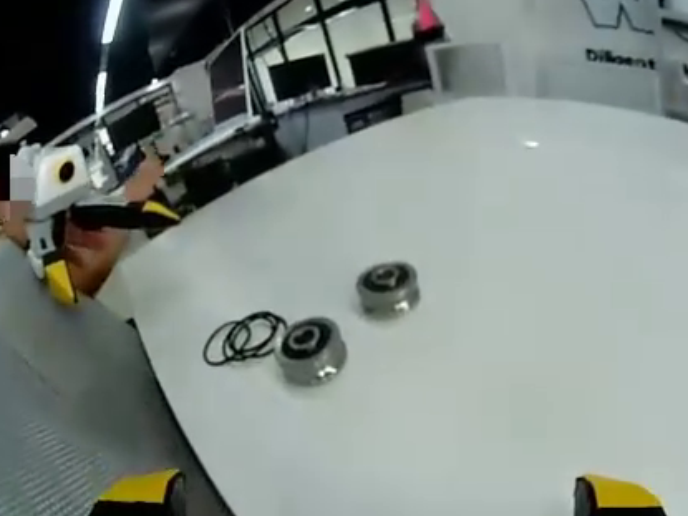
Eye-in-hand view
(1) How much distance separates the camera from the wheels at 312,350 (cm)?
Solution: 19.0 cm from the camera.
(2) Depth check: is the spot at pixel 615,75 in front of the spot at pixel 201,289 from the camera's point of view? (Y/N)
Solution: N.
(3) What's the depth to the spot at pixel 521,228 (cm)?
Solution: Maybe 27.8 cm.
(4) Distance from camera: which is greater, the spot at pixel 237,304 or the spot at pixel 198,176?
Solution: The spot at pixel 198,176.
